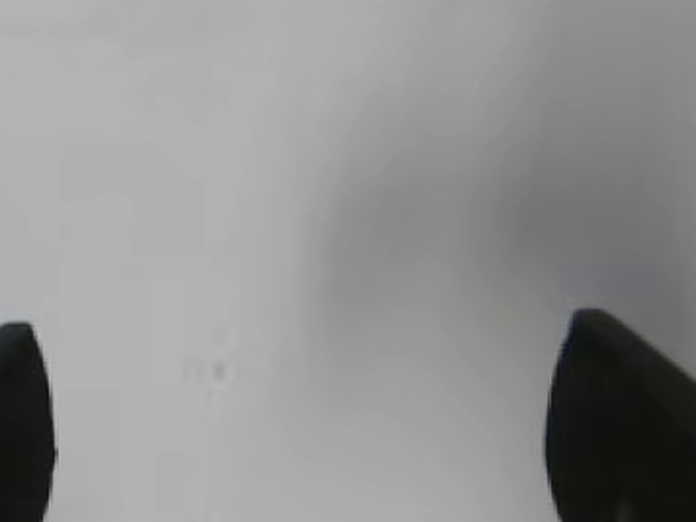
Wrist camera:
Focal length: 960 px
From the viewpoint of this photo, the spot at x=368, y=272 is 289mm away.
The spot at x=354, y=282 lies at roughly 289mm from the camera.
From the viewpoint of this photo, the spot at x=34, y=16 is 261mm away.
The distance from the camera to the spot at x=317, y=343 is 294mm.
